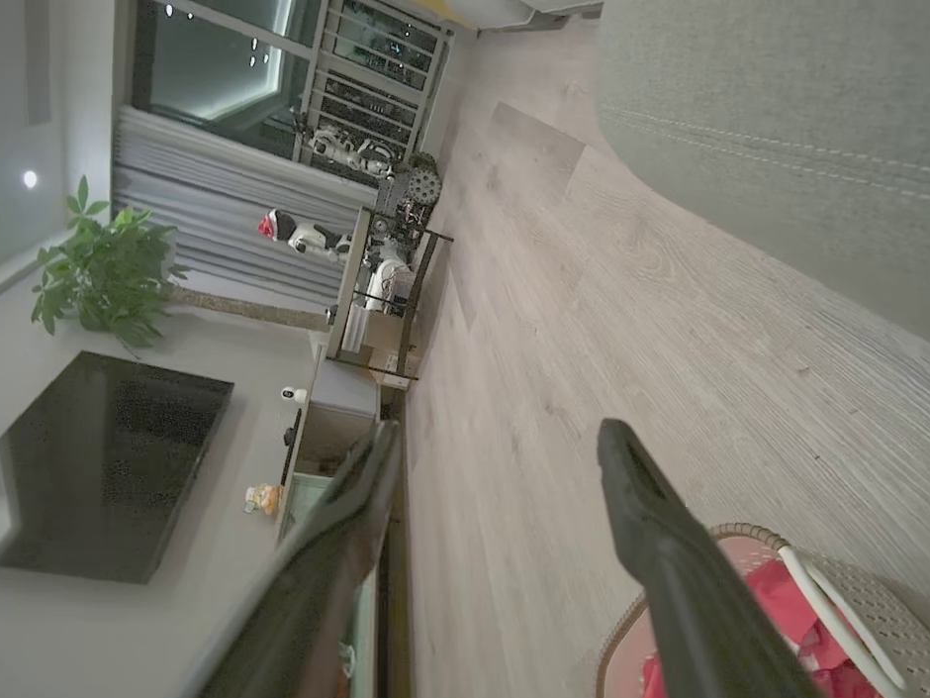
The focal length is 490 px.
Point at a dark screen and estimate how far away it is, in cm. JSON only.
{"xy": [71, 465], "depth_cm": 210.6}
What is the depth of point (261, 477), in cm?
234.4
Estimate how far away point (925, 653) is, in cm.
33.9
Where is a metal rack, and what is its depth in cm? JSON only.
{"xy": [383, 276], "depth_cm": 316.3}
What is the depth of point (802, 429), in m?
0.53
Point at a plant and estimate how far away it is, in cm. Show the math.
Location: (105, 272)
Endpoints: (82, 325), (143, 209)
Span in the image = sqrt((143 - 82)**2 + (325 - 209)**2) = 131 px
Real span ~ 87.4 cm
Depth = focal length * real span / span in the image = 490 * 87.4 / 131 = 326.9 cm
